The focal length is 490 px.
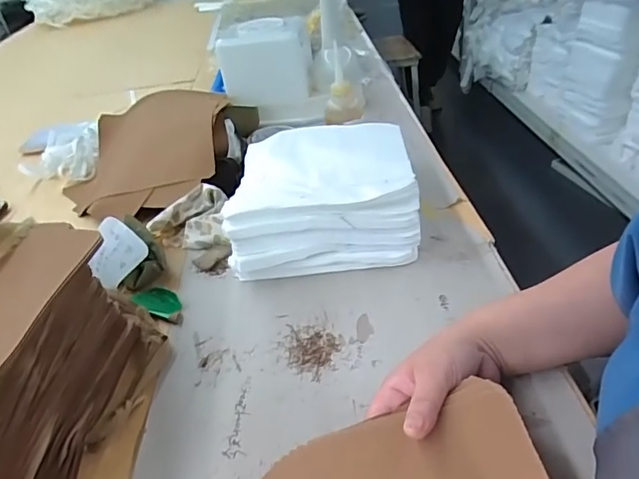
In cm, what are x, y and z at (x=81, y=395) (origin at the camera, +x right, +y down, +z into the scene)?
(-20.5, 13.5, 41.8)

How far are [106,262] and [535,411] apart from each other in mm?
464

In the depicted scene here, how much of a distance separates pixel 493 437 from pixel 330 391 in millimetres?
165

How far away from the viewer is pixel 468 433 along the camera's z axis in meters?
0.312

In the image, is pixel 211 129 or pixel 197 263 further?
pixel 211 129

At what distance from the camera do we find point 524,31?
248.6cm

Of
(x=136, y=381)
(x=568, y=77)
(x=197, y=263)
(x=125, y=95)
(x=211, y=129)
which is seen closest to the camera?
(x=136, y=381)

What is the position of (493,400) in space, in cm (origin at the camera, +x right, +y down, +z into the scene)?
(11.7, 10.8, 32.1)

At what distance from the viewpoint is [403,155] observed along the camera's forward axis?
603mm

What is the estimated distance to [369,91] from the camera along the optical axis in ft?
3.359

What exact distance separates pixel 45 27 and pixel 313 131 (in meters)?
1.499

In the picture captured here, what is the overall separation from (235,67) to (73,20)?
1.227 metres

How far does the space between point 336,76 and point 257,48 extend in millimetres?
214

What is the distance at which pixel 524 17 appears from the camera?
2.550 meters

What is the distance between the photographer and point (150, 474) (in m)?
0.383

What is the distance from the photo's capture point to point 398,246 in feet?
1.779

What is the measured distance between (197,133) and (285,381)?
0.410m

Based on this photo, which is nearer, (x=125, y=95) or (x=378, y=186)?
(x=378, y=186)

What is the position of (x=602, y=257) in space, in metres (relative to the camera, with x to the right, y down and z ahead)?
(0.239, 0.016, 0.409)

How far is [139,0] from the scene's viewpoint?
1910 mm

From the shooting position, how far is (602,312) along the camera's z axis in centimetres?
37.8

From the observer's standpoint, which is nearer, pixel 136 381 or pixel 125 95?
pixel 136 381

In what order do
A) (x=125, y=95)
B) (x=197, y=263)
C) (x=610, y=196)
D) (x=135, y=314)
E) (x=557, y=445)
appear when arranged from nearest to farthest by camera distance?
1. (x=557, y=445)
2. (x=135, y=314)
3. (x=197, y=263)
4. (x=125, y=95)
5. (x=610, y=196)
